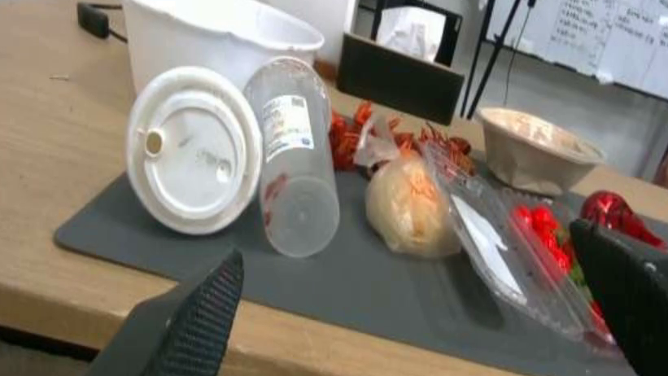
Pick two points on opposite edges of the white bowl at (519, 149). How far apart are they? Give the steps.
True span ≈ 13.7 cm
Edges: (484, 133), (581, 177)
Apparent span = √((581 - 484)² + (177 - 133)²) = 107 px
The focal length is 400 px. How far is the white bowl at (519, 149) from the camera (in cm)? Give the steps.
Distance = focal length · true span / apparent span = 400 · 13.7 / 107 = 51.2 cm
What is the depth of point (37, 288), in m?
0.207
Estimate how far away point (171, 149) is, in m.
0.248
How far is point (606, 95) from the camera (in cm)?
281.9
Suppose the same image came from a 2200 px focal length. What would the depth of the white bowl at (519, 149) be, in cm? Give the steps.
Distance = focal length · true span / apparent span = 2200 · 13.7 / 107 = 281.7 cm
